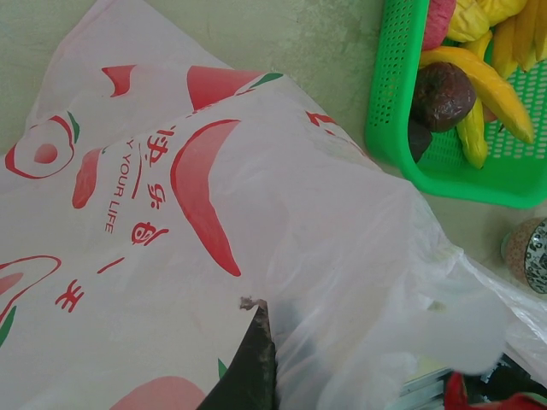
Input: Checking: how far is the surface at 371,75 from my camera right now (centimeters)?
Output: around 39.9 centimeters
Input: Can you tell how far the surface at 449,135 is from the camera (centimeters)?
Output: around 44.9 centimeters
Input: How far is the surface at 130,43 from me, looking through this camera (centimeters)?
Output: around 27.9 centimeters
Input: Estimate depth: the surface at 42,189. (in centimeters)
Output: around 25.6 centimeters
